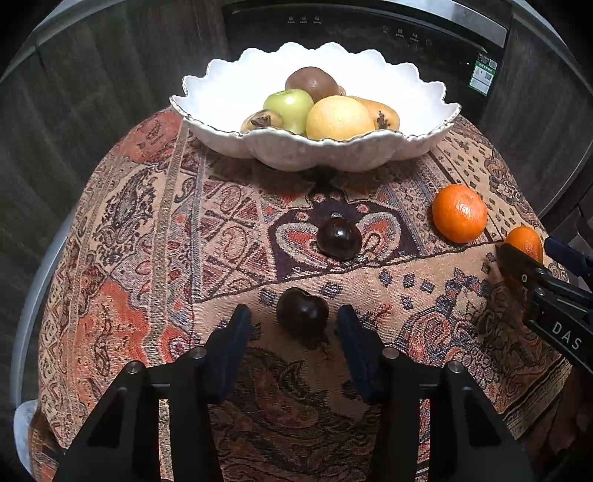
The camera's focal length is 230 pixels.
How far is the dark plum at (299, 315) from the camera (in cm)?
11.7
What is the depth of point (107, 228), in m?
0.168
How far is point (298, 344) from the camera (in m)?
0.121
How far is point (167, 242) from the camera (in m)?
0.157
